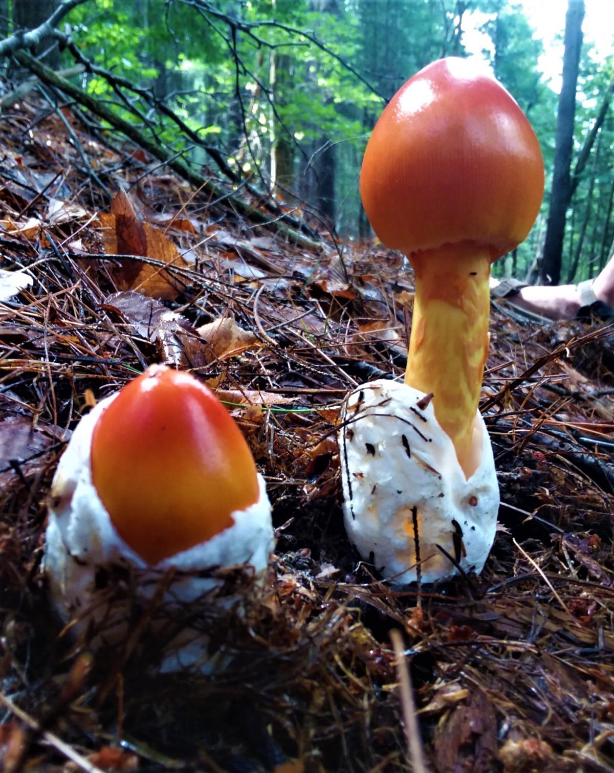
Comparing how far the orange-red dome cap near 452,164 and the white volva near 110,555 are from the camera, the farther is the orange-red dome cap.
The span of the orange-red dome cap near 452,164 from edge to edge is 48 millimeters.
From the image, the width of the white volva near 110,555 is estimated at 53 millimeters.
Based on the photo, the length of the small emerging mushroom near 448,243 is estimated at 152 millimeters.
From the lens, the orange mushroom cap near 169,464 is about 153 millimeters away.
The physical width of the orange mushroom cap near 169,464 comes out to 39 millimeters.
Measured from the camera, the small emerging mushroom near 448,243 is 214 millimeters away.
